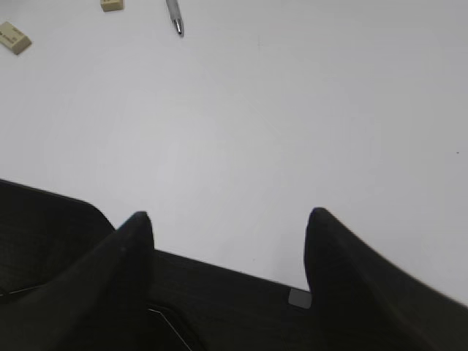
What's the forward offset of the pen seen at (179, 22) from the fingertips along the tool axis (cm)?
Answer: Something like 31.5 centimetres.
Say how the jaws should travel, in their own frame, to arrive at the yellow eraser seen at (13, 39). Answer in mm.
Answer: Move the gripper 218 millimetres to the left, 34 millimetres up and 295 millimetres forward.
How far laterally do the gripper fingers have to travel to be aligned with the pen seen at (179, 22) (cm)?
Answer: 5.0 centimetres to the left, approximately.
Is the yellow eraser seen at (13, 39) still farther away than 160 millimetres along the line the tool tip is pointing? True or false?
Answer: true
